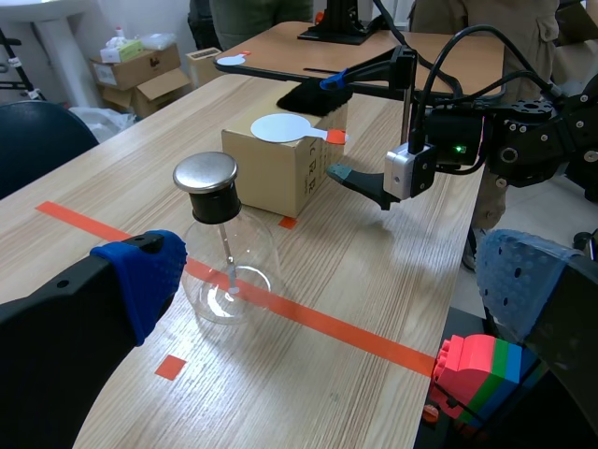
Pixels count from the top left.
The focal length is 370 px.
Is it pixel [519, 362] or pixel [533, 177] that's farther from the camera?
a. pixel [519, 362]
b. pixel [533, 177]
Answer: b
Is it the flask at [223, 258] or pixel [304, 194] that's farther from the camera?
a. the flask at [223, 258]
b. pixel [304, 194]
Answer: b
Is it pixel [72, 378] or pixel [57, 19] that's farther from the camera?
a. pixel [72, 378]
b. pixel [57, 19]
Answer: b
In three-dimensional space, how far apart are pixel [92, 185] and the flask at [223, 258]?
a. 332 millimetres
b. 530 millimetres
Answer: a
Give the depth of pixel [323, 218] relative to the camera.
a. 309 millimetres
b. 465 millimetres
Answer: b
